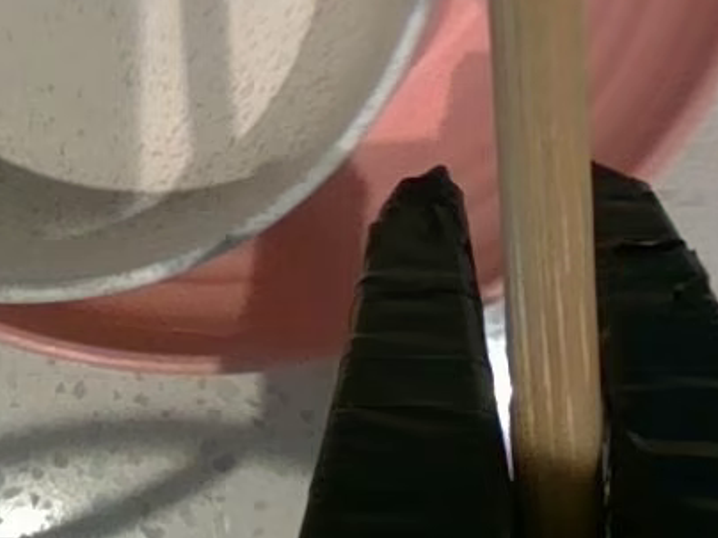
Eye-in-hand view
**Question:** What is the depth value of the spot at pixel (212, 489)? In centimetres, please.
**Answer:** around 23.1 cm

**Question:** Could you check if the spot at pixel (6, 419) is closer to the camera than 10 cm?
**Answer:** no

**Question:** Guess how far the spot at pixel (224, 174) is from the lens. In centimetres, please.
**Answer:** around 21.7 cm

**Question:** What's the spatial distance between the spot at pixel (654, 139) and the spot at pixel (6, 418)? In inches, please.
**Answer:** around 5.3 in

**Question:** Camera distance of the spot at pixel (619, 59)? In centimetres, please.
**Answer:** around 21.7 cm

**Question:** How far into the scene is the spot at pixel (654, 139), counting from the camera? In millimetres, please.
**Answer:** around 203 mm

